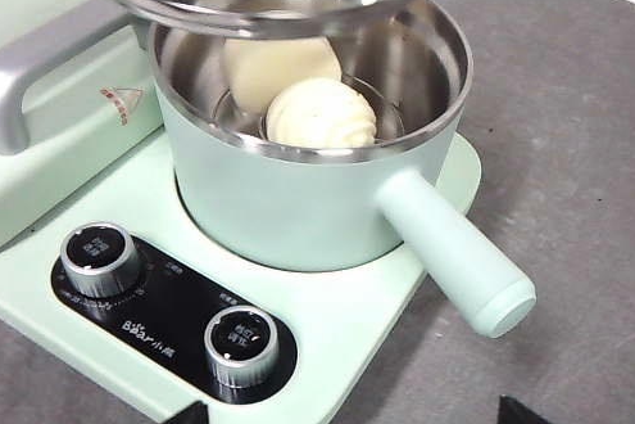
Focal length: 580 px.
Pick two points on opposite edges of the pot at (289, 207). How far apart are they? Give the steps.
Physical size ≈ 13.8 cm
Edge pixels: (189, 210), (446, 152)
Size in the image = √((446 − 189)² + (210 − 152)²) = 263 px
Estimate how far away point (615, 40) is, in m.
0.575
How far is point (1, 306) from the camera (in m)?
0.278
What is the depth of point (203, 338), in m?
0.277
